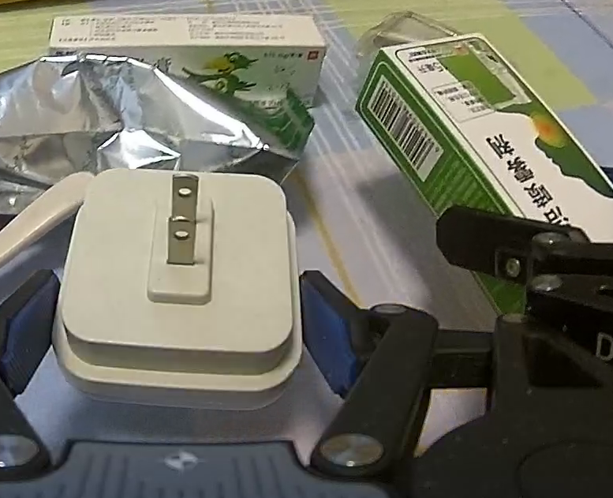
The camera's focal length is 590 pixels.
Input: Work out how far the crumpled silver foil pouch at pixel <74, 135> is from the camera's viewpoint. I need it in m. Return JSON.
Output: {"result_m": 0.198}
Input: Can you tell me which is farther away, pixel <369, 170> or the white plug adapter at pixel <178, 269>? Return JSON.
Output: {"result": "pixel <369, 170>"}
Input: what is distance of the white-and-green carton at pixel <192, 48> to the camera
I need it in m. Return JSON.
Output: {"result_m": 0.238}
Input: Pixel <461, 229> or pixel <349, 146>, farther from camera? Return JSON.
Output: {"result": "pixel <349, 146>"}
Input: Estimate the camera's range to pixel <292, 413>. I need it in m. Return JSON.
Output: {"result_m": 0.192}
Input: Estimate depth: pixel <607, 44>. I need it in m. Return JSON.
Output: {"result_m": 0.390}
